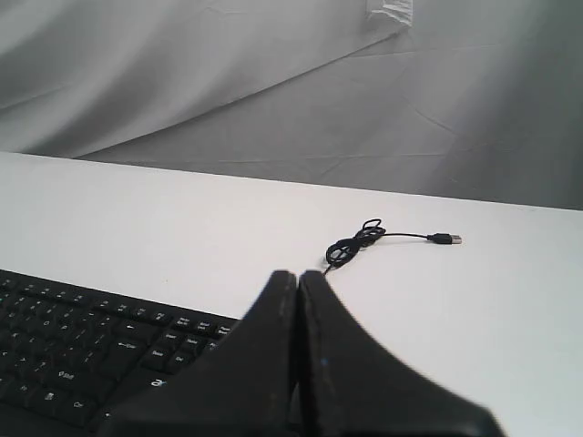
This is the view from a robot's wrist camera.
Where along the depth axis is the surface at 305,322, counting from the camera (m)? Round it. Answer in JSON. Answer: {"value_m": 0.09}
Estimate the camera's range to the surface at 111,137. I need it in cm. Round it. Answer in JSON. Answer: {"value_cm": 125}
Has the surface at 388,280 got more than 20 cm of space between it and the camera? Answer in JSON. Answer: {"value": true}
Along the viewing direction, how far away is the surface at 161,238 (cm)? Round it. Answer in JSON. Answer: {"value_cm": 56}
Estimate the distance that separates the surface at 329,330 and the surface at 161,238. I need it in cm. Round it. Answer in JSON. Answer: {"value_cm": 51}
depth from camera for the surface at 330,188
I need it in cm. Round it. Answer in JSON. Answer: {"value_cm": 70}
